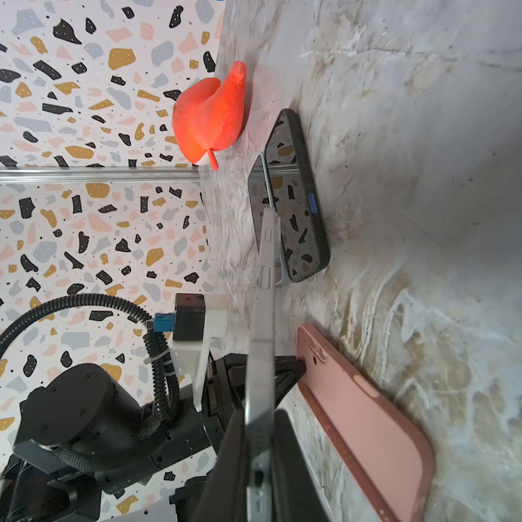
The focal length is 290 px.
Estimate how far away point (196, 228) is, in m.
0.938
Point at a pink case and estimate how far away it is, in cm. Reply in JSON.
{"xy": [383, 446], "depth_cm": 19.0}
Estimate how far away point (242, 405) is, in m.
0.260
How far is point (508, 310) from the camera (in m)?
0.120
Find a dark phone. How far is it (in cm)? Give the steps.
Position in the image: (293, 192)
Opposite edges: (276, 120), (311, 275)
Apparent size = √((311 − 276)² + (275 − 120)²) = 159 px
Physical size ≈ 14.8 cm
Depth = focal length × physical size ÷ apparent size = 290 × 14.8 ÷ 159 = 27.0 cm
